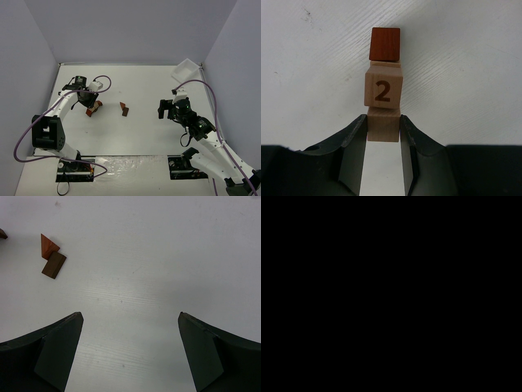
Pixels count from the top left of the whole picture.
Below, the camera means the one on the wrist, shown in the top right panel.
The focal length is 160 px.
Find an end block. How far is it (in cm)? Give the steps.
Position in the image: (384, 44)
Endpoints: (370, 44), (399, 44)
Size in the image = 399 - 370 = 29 px
Real size ≈ 2.9 cm
Distance from the camera = focal length · real size / size in the image = 160 · 2.9 / 29 = 16.0 cm
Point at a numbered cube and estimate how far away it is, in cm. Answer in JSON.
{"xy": [383, 90], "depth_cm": 13.0}
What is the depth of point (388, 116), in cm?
14.0
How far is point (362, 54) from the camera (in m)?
0.21
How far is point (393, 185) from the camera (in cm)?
30.3
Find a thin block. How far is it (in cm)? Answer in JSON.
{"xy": [385, 63], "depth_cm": 15.0}
